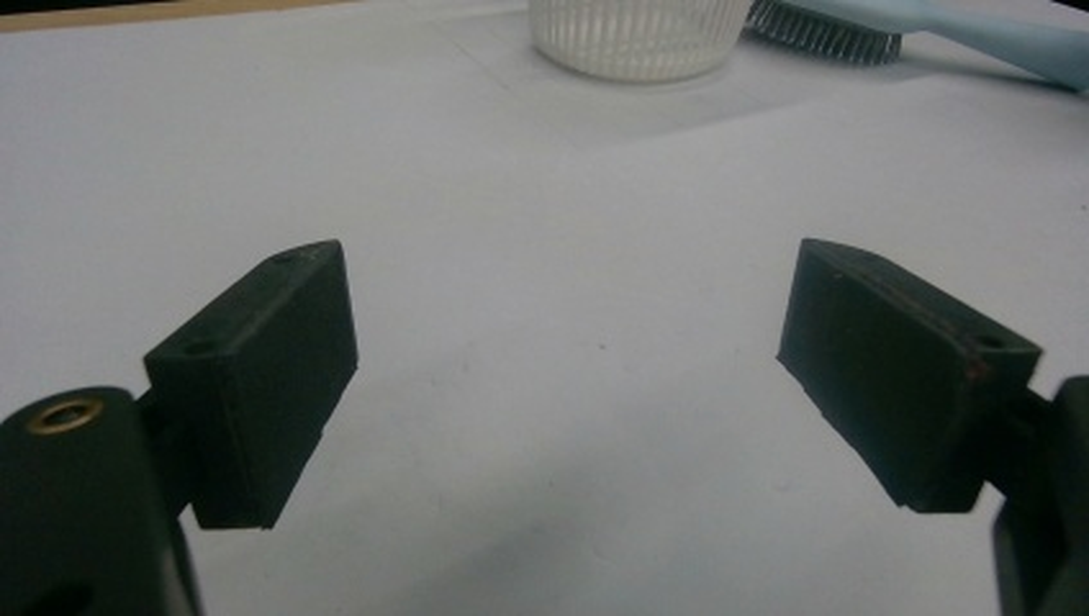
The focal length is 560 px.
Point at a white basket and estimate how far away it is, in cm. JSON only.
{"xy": [622, 39], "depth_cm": 28.6}
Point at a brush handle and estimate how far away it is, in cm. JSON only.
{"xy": [1038, 47], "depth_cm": 33.1}
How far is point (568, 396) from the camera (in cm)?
15.8
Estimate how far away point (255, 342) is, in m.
0.071
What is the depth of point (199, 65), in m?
0.283
